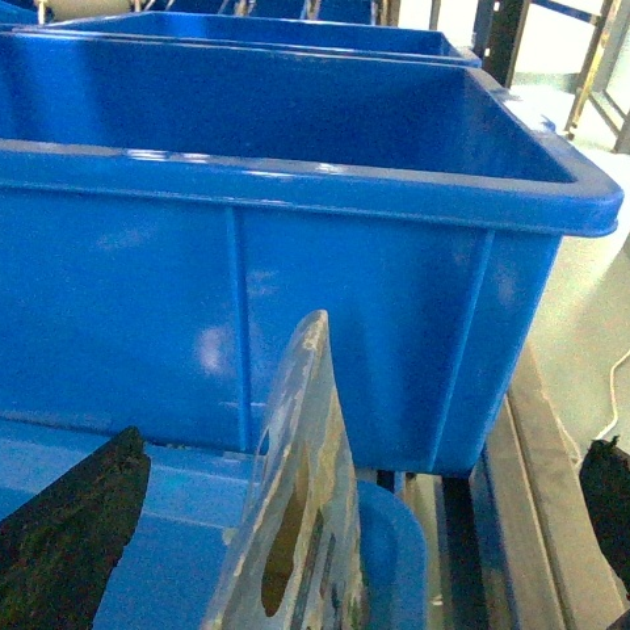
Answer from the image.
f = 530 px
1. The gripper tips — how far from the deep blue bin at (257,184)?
Approx. 0.119 metres
